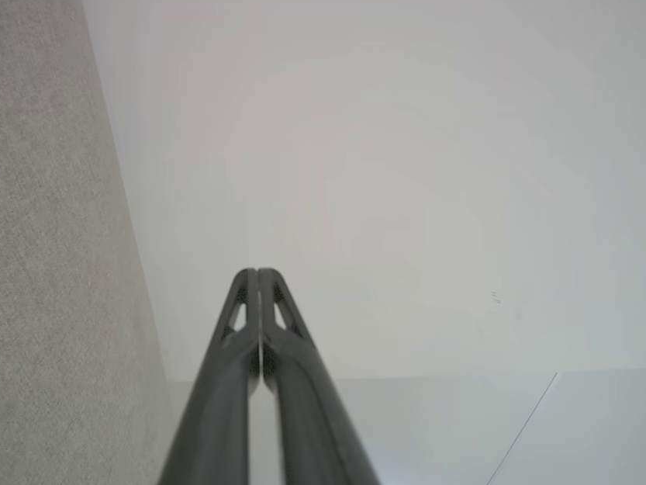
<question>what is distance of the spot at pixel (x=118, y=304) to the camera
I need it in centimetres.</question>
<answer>35.6 centimetres.</answer>
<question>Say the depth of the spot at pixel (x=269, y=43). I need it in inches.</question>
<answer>18.3 inches.</answer>
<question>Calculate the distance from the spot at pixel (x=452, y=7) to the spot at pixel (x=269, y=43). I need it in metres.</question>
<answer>0.220 metres.</answer>
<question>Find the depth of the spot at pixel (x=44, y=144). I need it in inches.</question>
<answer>9.0 inches.</answer>
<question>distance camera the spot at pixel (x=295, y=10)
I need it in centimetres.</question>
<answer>44.9 centimetres.</answer>
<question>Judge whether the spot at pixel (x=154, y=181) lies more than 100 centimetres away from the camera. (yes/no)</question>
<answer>No.</answer>
